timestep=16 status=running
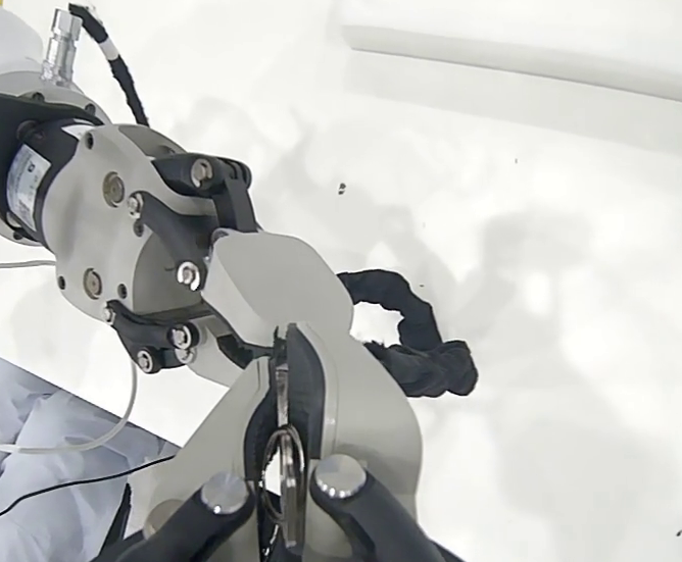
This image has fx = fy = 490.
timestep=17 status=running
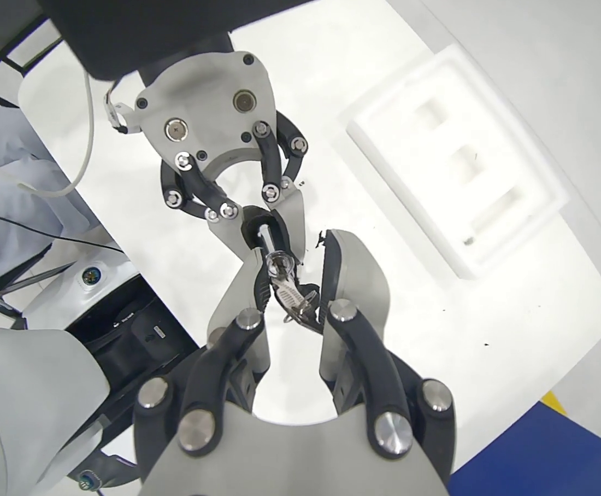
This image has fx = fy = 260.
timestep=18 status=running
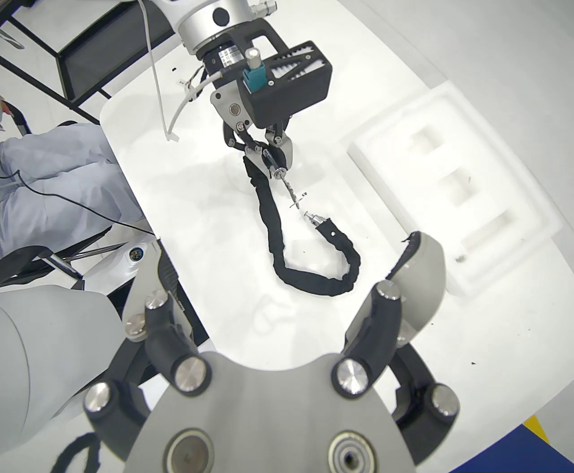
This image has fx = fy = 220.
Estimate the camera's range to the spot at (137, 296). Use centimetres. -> 9.1 cm
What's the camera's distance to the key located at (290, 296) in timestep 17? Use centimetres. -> 14.6 cm
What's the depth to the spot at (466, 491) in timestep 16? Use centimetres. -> 38.5 cm
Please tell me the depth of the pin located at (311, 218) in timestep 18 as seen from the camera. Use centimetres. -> 38.3 cm
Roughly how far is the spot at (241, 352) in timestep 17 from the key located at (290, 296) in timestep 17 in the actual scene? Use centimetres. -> 6.9 cm
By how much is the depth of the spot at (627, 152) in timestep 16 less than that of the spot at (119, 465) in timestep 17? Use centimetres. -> 30.2 cm
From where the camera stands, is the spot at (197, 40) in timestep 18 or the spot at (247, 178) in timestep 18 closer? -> The spot at (197, 40) in timestep 18
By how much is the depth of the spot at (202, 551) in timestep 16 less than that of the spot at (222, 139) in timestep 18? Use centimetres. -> 36.3 cm
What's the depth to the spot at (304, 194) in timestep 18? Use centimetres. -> 39.5 cm
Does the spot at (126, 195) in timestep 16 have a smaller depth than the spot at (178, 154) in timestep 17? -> Nope
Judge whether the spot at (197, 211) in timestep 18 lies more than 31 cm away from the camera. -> Yep
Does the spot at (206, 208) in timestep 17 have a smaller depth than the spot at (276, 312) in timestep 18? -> Yep
